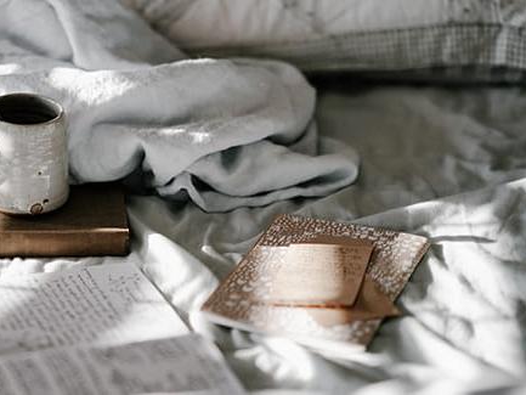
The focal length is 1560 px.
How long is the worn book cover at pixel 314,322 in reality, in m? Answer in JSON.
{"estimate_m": 0.19}
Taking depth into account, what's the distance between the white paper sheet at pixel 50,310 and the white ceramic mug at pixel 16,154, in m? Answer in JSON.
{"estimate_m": 0.16}
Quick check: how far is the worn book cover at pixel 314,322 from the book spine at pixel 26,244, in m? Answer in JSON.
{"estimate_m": 0.27}
